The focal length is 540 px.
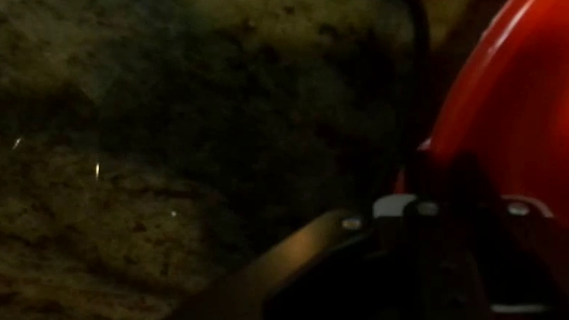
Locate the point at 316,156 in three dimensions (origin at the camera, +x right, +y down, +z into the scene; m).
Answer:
(0.013, -0.002, 0.211)

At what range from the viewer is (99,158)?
0.21 metres

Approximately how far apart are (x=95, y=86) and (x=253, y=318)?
0.13 m

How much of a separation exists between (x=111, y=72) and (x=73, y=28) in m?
0.02

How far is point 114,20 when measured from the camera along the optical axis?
0.594ft

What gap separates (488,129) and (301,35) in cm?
7.1

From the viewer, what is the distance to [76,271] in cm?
23.5

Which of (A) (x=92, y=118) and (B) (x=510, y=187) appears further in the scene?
(A) (x=92, y=118)

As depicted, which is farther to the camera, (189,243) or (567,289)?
(189,243)

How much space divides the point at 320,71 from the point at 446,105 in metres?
0.06

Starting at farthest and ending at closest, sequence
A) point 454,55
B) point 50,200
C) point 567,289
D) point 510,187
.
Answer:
point 50,200, point 454,55, point 510,187, point 567,289

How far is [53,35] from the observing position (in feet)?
0.60

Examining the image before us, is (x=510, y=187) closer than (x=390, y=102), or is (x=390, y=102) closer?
(x=510, y=187)

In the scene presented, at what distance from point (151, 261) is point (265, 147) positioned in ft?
0.23

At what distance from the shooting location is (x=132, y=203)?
0.22 metres

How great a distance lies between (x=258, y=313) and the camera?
0.10 meters

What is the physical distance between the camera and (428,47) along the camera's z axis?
190 millimetres

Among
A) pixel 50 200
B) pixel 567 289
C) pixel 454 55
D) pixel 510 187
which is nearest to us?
pixel 567 289

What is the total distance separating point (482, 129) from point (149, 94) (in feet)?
0.38

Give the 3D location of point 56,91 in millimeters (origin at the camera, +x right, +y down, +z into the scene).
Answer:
(-78, -24, 193)

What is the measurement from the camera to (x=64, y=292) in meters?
0.24

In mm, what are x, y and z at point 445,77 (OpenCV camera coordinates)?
(61, -31, 196)

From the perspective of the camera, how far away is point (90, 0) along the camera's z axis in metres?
0.18
